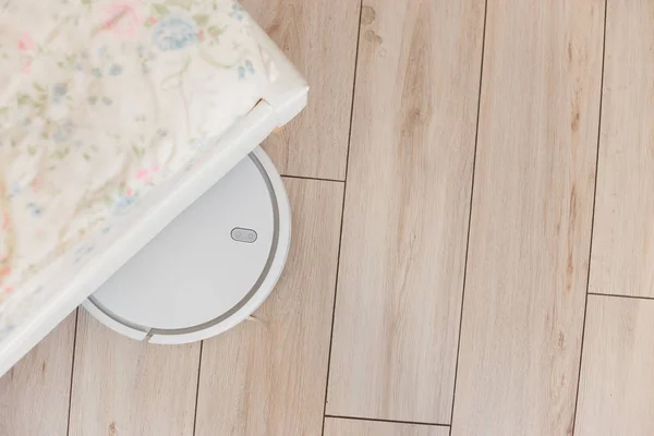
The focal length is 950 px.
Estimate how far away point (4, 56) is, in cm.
106.7
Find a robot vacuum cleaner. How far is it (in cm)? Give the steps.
Location: (204, 262)
Edge pixels: (123, 334), (285, 192)
Span in pixels = sqrt((285 - 123)^2 + (334 - 192)^2) = 215 px
Actual span ≈ 33.0 cm
Distance = focal length * actual span / span in pixels = 950 * 33.0 / 215 = 145.8 cm
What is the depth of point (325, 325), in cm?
162.3
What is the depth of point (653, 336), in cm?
162.1
